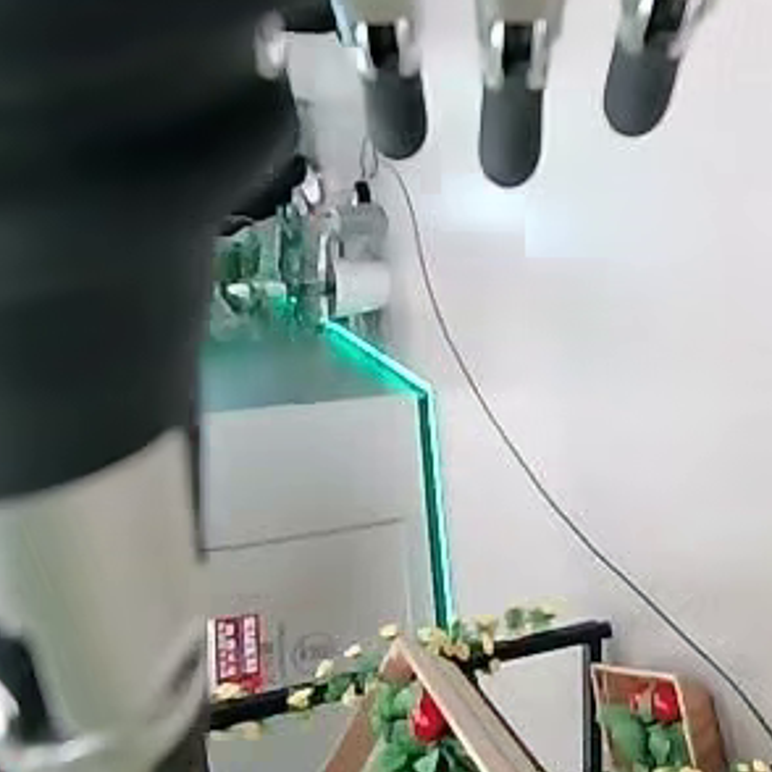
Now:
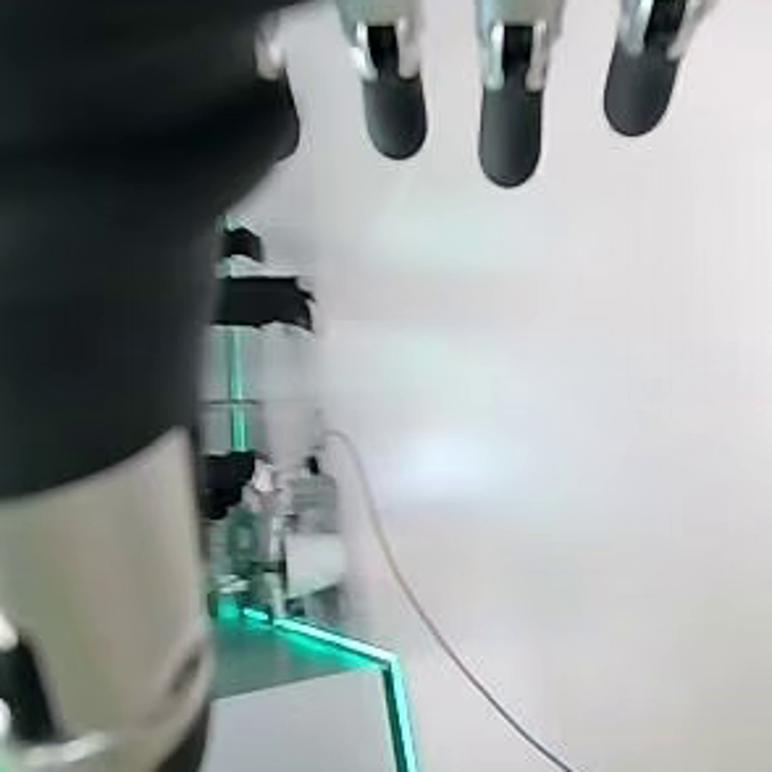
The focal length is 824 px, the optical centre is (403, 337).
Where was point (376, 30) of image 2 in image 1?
on the gripper
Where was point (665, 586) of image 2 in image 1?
[711, 426]
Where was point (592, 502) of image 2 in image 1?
[654, 326]
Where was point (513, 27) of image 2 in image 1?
on the gripper
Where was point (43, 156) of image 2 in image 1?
on the gripper
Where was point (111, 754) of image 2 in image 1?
on the gripper
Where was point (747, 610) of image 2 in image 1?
out of view
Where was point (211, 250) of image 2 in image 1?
on the gripper
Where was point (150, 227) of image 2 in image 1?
on the gripper
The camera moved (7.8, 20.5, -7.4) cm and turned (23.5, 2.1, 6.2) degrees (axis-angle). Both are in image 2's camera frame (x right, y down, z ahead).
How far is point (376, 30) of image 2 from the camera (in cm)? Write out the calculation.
In image 1: it moves with the camera, so can't triangulate
Depth by eye ≈ 16.1 cm
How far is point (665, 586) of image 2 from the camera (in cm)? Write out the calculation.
In image 1: (711, 426)
Lens distortion: small
Without the rotation = (711, 426) rotated by (-23.5, -2.1, -6.2) degrees = (743, 762)
Parallax in y = 762 − 586 = 176 px
Pixels from centre = 762 − 337 = 425 px
Depth = (focal length × move down − pixels from centre × move ahead) / parallax = (824 × 20.5 − 425 × (-7.4)) / 176 = (16892 − (-3145)) / 176 = 20037 / 176 = 113.8 cm
